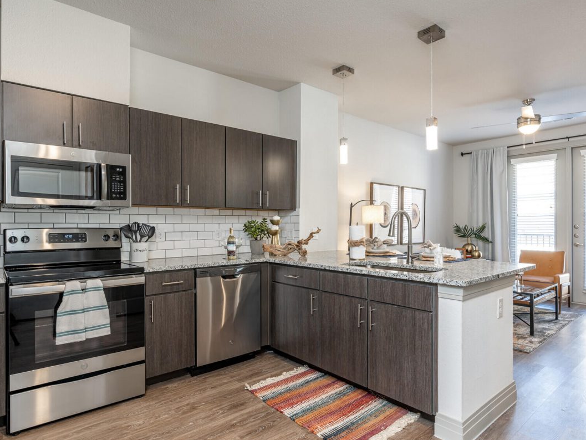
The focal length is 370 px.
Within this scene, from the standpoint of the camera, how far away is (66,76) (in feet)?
8.79

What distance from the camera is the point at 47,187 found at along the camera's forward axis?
2.46 metres

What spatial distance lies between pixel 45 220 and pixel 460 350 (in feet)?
9.66

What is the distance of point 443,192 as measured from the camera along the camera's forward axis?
7.16 meters

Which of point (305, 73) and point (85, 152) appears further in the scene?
point (305, 73)

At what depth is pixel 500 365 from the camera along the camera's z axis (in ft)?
8.03

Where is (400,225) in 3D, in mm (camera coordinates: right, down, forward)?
(948, 50, 3306)

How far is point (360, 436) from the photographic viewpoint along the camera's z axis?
2.15 meters

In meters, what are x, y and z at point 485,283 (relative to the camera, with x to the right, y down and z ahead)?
(1.17, 0.38, 2.27)

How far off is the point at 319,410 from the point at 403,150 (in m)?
4.83

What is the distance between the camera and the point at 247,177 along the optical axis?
364cm

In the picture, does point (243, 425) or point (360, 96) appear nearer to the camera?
point (243, 425)

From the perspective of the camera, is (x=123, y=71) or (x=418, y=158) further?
(x=418, y=158)

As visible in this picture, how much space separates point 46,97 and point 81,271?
3.89 ft

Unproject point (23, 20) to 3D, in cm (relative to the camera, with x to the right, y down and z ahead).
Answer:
(-180, -133, 250)

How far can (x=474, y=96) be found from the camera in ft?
14.7

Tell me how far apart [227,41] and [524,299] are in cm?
465

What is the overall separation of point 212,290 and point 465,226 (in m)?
5.55

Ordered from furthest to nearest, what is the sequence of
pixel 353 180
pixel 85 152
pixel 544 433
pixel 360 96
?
pixel 353 180, pixel 360 96, pixel 85 152, pixel 544 433

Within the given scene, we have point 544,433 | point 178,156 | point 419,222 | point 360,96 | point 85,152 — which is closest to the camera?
point 544,433

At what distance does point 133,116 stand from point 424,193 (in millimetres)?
5183

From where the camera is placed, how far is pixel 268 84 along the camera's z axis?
164 inches

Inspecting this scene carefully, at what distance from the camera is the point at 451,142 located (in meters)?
7.14
